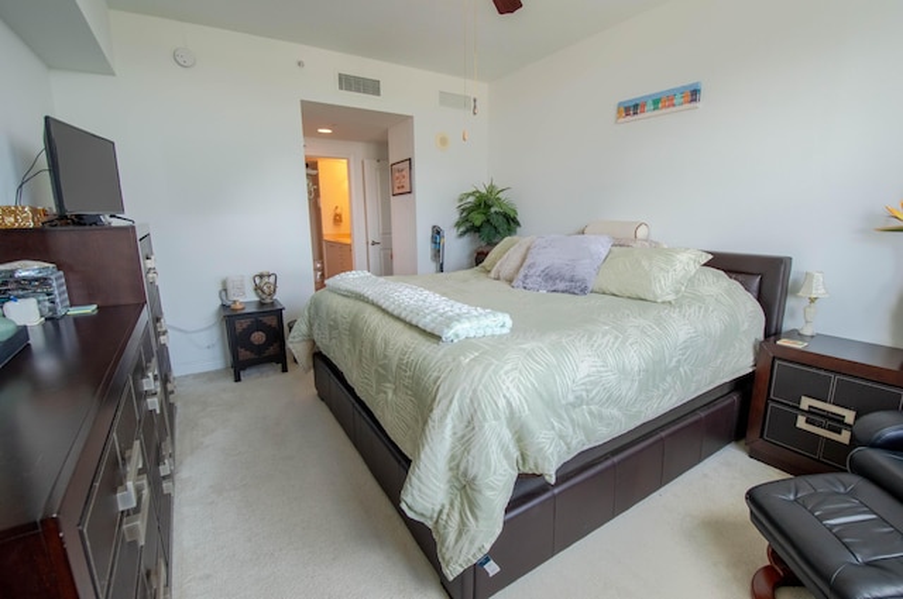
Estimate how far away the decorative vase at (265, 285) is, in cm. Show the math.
Opposite edges: (265, 271), (265, 303)
Real size ≈ 27.7 cm
Size in the image = 303 − 271 = 32 px
Focal length ≈ 410 px
Distance = focal length × real size / size in the image = 410 × 27.7 / 32 = 354.9 cm
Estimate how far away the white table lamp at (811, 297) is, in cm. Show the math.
Opposite edges: (821, 273), (800, 333)
Real size ≈ 34.3 cm
Size in the image = √((821 − 800)² + (333 − 273)²) = 64 px
Distance = focal length × real size / size in the image = 410 × 34.3 / 64 = 219.7 cm
